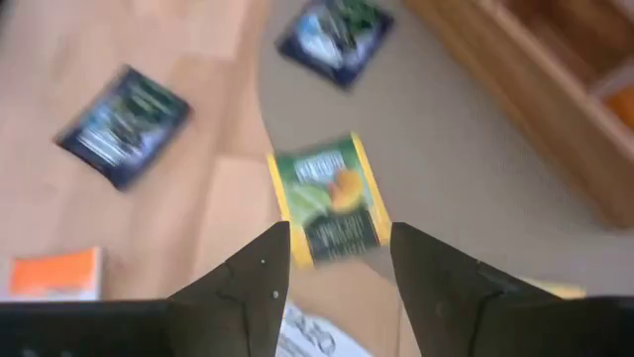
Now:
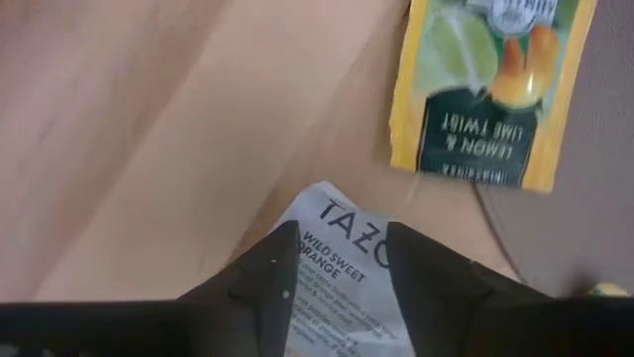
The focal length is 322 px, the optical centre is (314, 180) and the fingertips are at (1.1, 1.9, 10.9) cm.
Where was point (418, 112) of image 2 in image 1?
[301, 233]
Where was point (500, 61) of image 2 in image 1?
[331, 194]
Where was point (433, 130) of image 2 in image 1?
[313, 239]
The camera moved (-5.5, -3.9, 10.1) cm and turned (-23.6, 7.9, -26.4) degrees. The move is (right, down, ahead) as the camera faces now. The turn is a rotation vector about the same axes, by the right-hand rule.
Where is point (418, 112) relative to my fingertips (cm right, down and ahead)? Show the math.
Same point in image 1: (301, 233)
Lens distortion: small
Without the rotation = (301, 233) rotated by (23.6, -7.9, 26.4) degrees = (264, 80)
Shift in x = 264 - 418 = -154 px
Pixels from centre = 264 - 314 = -50 px
Depth = (focal length × move right - pixels from centre × move ahead) / shift = (322 × (-5.5) - (-50) × 10.1) / (-154) = (-1771 - (-505)) / (-154) = -1266 / (-154) = 8.2 cm
Right of the camera = (x - centre x) × depth / focal length = (418 - 314) × 8.2 / 322 = 2.6 cm
Down from the camera = (y - centre y) × depth / focal length = (112 - 180) × 8.2 / 322 = -1.7 cm
Offset = (right, down, depth) - fingertips = (2.6, -1.7, 8.2) - (1.1, 1.9, 10.9) = (1.5, -3.6, -2.7) cm
Between the fingers? no
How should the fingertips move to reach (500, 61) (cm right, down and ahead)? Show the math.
Same point in image 1: (331, 194)
Lens distortion: small
Without the rotation = (331, 194) rotated by (23.6, -7.9, 26.4) degrees = (311, 57)
Shift in x = 311 - 500 = -189 px
Pixels from centre = 311 - 314 = -3 px
Depth = (focal length × move right - pixels from centre × move ahead) / shift = (322 × (-5.5) - (-3) × 10.1) / (-189) = (-1771 - (-30.3)) / (-189) = -1740.7 / (-189) = 9.2 cm
Right of the camera = (x - centre x) × depth / focal length = (500 - 314) × 9.2 / 322 = 5.3 cm
Down from the camera = (y - centre y) × depth / focal length = (61 - 180) × 9.2 / 322 = -3.4 cm
Offset = (right, down, depth) - fingertips = (5.3, -3.4, 9.2) - (1.1, 1.9, 10.9) = (4.2, -5.3, -1.7) cm
Between the fingers? no
